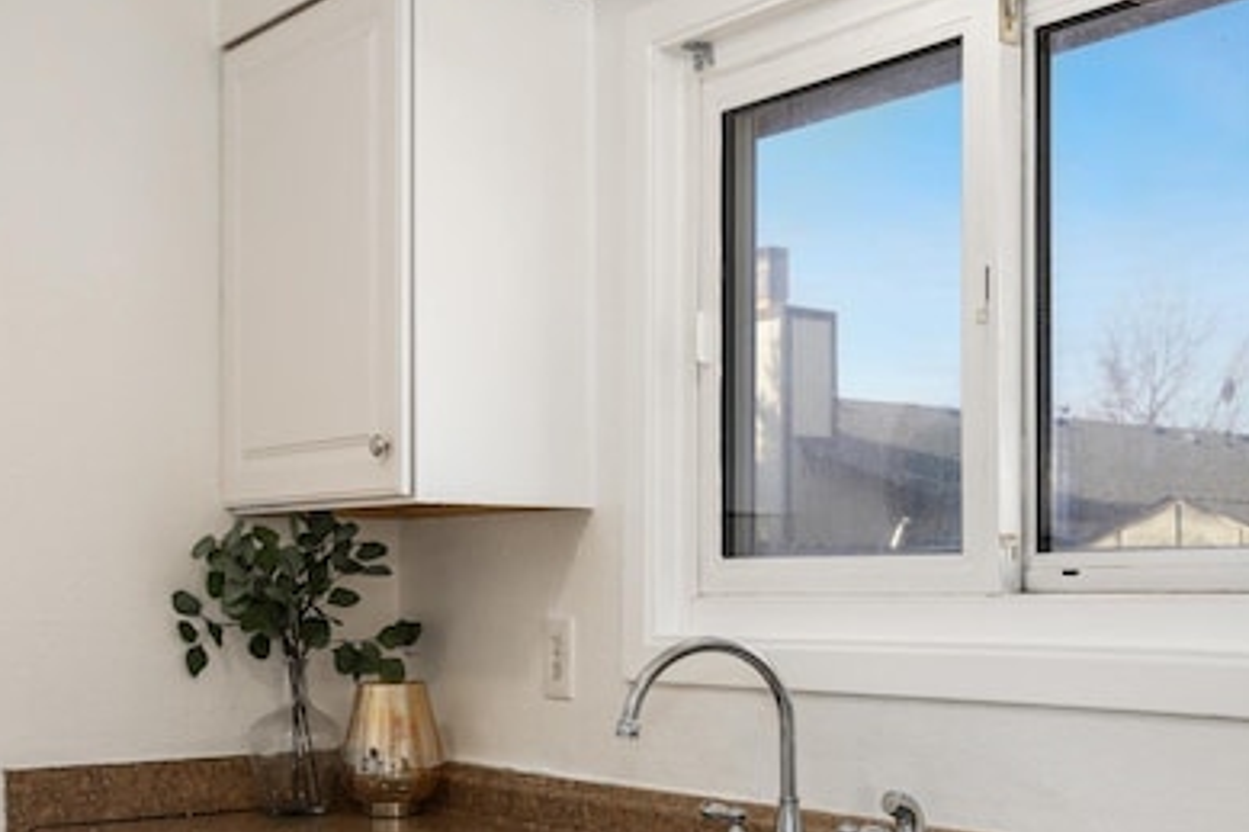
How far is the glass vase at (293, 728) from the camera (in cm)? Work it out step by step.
Edges: (292, 657), (292, 815)
Physical size ≈ 25.1 cm
Size in the image = 815 − 657 = 158 px
Focal length ≈ 1810 px
Distance from the camera = focal length × physical size ÷ size in the image = 1810 × 25.1 ÷ 158 = 287.5 cm
